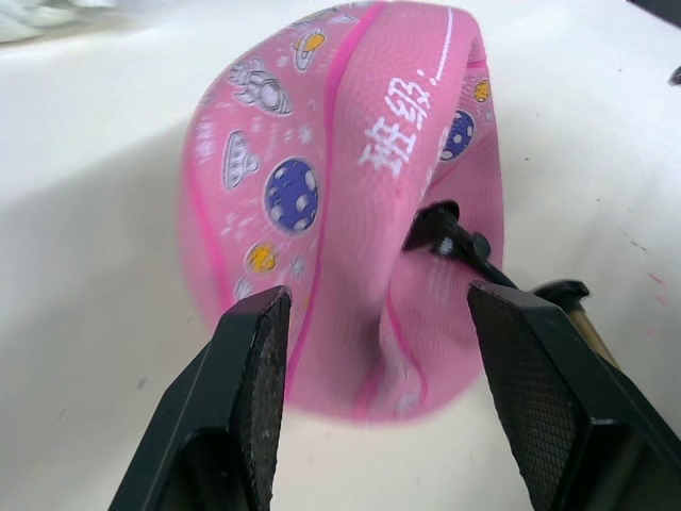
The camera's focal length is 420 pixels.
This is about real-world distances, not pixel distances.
**Say how far the spot at pixel (364, 332) is from the spot at pixel (551, 218).**
27.0 cm.

**Say how far the spot at pixel (498, 318) is from the spot at pixel (398, 187).**
3.9 cm.

**Say how far the spot at pixel (65, 27) is from the spot at pixel (360, 280).**
34.4 cm.

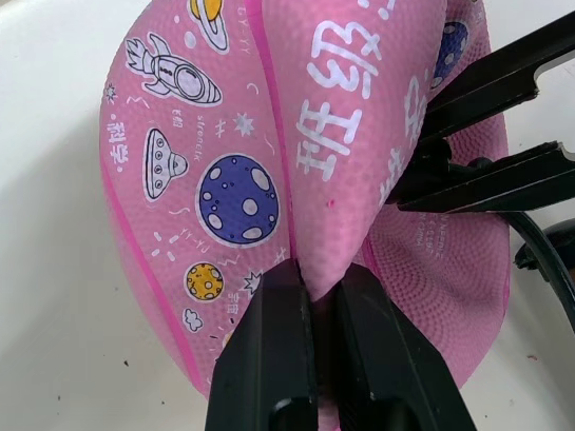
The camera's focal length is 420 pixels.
**Say how far the spot at pixel (134, 169) is from the spot at pixel (288, 18).**
8.0 cm.

**Say how far the spot at pixel (514, 326) is from the spot at pixel (219, 31).**
19.5 cm.

**Say how far the spot at pixel (174, 154) is from the spot at pixel (522, 318).**
18.8 cm.

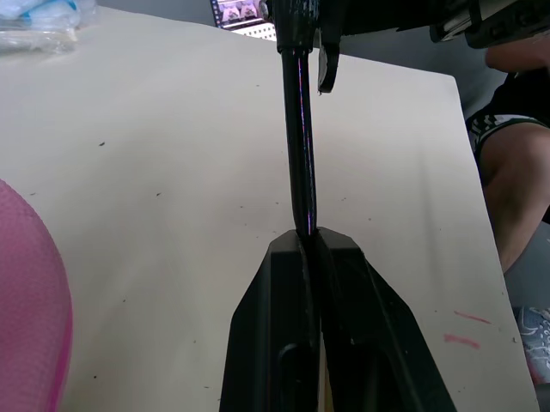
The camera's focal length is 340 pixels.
**Say how far the spot at pixel (443, 127) is from the spot at pixel (436, 38).**
29.2 cm.

**Say how far the spot at pixel (507, 187) is from the spot at pixel (301, 171).**
93.7 cm.

**Say how far the spot at pixel (71, 15) is from the spot at pixel (469, 190).**
57.0 cm.

